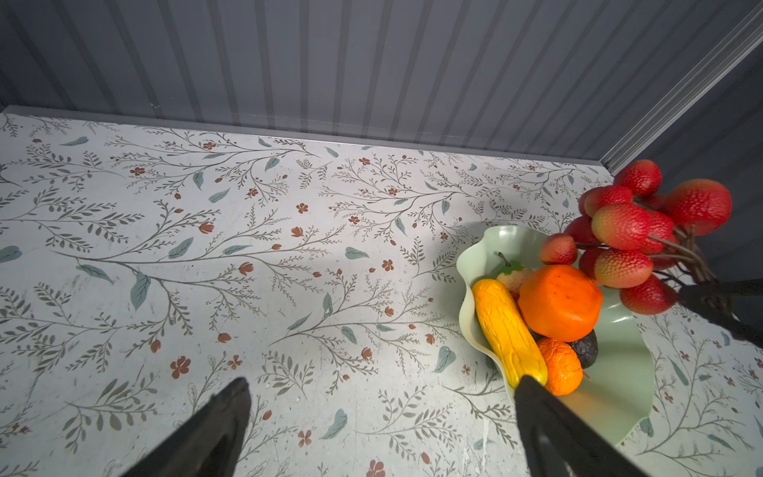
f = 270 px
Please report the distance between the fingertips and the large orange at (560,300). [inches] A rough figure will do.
Around 10 in.
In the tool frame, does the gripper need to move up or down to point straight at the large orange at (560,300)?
Down.
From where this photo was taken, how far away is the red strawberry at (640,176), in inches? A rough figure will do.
Around 10 in.
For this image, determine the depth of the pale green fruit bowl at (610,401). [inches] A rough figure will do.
Around 11 in.
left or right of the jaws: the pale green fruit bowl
Right.
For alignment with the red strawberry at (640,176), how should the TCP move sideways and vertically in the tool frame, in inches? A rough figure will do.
Right 10 in, up 1 in.
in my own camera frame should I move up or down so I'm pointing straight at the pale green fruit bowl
Down.
